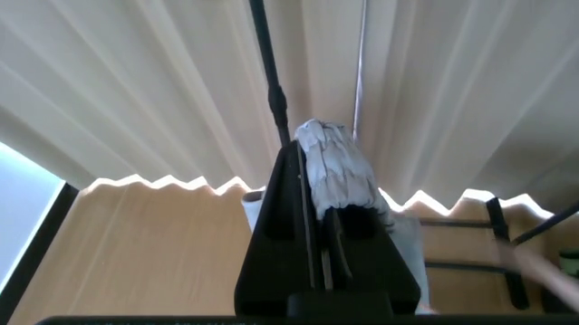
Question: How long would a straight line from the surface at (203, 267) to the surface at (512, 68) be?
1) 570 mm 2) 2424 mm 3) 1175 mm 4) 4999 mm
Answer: 3)

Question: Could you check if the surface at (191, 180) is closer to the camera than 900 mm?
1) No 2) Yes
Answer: 1)

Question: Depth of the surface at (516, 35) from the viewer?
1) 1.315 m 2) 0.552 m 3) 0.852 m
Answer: 2)

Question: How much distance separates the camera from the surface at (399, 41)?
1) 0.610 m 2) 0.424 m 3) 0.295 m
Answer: 1)

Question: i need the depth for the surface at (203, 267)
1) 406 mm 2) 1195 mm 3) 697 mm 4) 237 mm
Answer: 2)

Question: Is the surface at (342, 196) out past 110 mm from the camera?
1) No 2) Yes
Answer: 1)

